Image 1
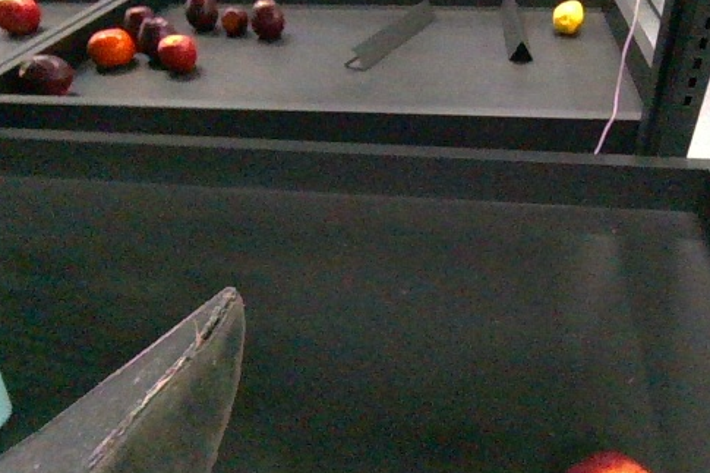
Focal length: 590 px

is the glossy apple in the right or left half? left
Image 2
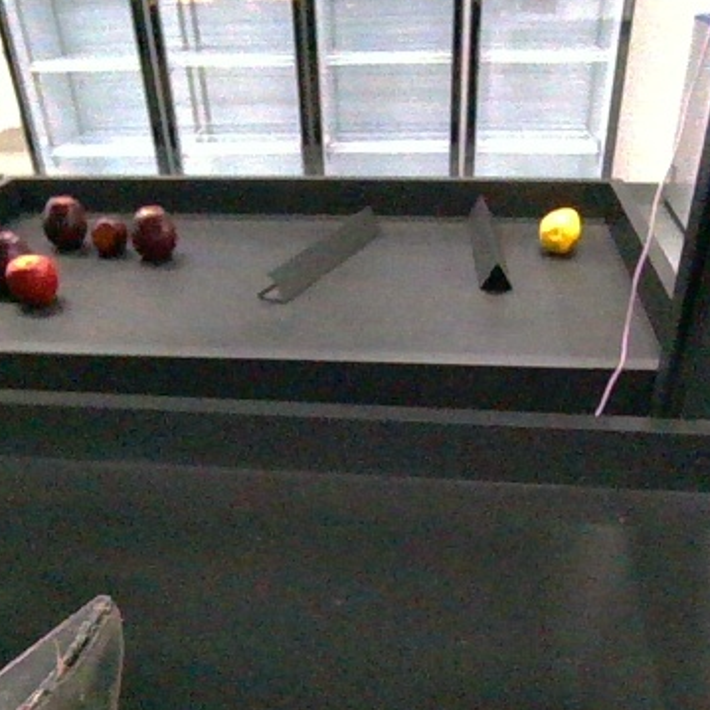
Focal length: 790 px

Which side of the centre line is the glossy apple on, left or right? left
